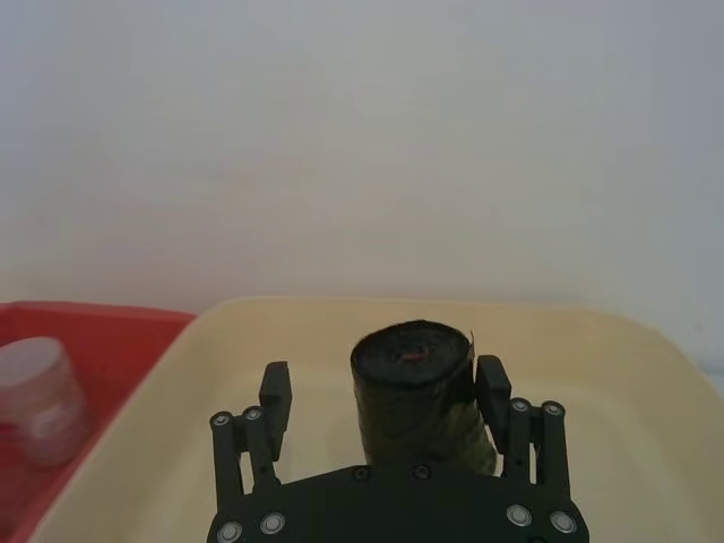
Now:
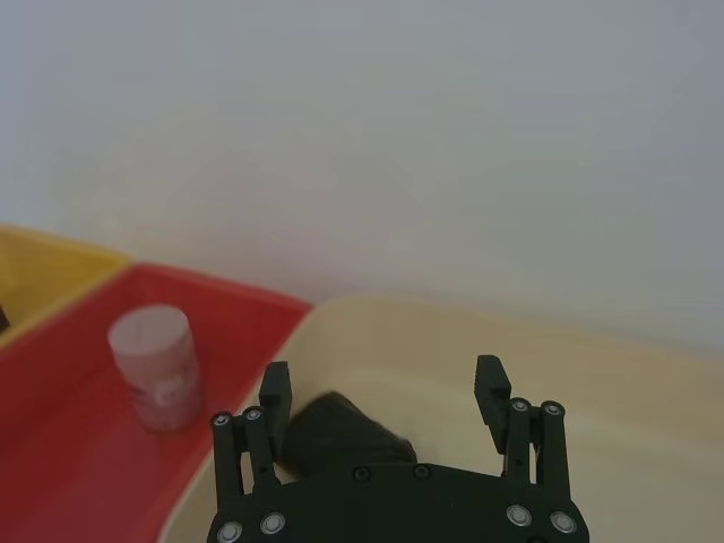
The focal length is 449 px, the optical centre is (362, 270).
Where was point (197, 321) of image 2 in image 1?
[82, 352]
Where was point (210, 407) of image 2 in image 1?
[97, 433]
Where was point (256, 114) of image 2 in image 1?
[117, 141]
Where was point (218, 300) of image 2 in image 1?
[100, 326]
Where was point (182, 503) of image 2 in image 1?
[49, 516]
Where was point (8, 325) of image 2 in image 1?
out of view
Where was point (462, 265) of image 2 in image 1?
[336, 261]
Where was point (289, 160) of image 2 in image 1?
[157, 181]
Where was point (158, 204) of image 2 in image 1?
[31, 241]
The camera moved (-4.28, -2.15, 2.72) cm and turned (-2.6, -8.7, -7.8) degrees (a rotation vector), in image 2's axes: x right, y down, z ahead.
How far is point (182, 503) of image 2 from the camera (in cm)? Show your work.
Match in image 1: (49, 516)
Lens distortion: small
Without the rotation = (49, 516) rotated by (2.6, 8.7, 7.8) degrees = (121, 435)
Shift in y = 435 - 503 = -68 px
Pixels from centre = 435 - 270 = 165 px
Depth = (focal length * move down - pixels from centre * move ahead) / shift = (449 * (-2.15) - 165 * 2.72) / (-68) = (-965.35 - 448.8) / (-68) = -1414.15 / (-68) = 20.8 cm
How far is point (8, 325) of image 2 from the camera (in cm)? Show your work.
Match in image 1: out of view, so can't triangulate
Estimated depth ≈ 39.2 cm
